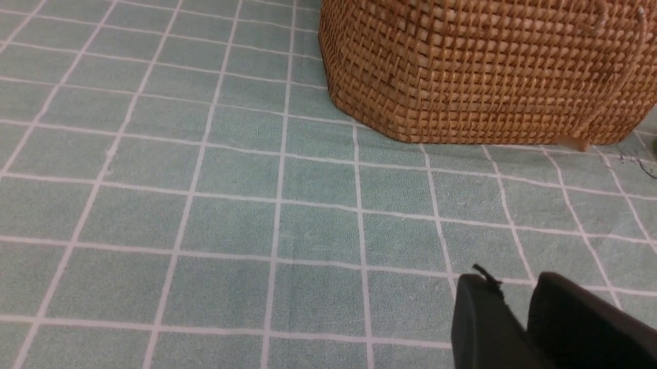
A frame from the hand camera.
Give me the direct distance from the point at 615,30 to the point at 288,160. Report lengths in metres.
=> 0.21 meters
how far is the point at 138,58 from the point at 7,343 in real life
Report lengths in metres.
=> 0.21 meters
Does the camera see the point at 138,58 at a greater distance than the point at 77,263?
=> yes
